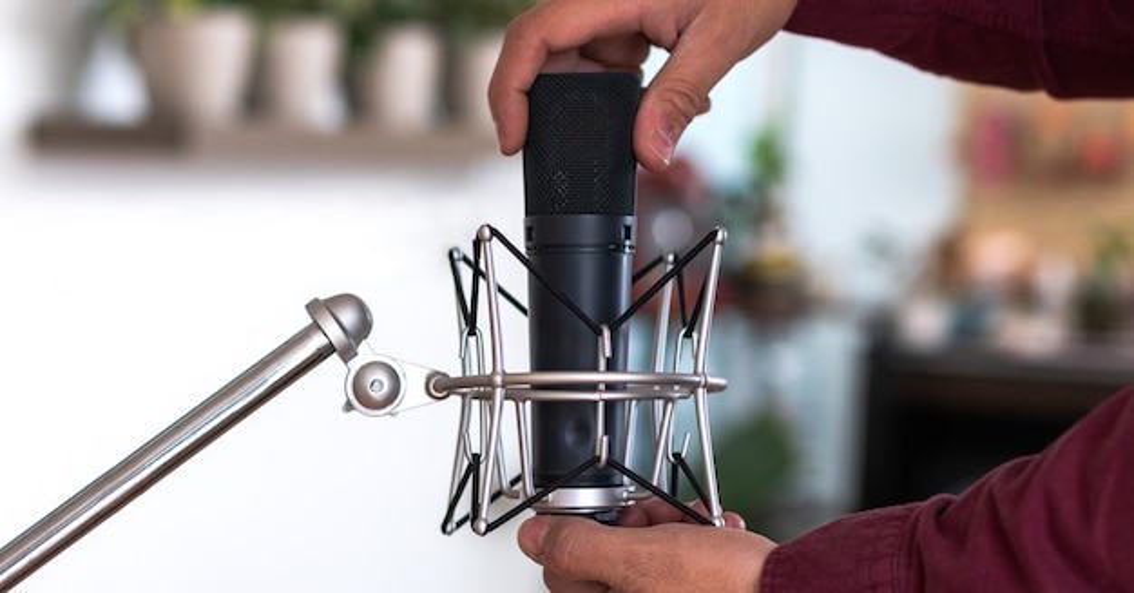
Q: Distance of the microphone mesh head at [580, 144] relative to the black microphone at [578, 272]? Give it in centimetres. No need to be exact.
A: It comes to 6 cm.
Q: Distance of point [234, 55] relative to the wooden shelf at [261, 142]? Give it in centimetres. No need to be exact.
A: It comes to 11 cm.
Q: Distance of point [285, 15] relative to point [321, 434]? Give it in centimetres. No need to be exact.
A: It comes to 51 cm.
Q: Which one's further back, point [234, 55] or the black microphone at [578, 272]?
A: I think point [234, 55].
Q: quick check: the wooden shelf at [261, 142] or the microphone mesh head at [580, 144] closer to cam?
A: That's the microphone mesh head.
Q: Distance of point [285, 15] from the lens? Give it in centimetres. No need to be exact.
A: Point [285, 15] sits about 259 cm away.
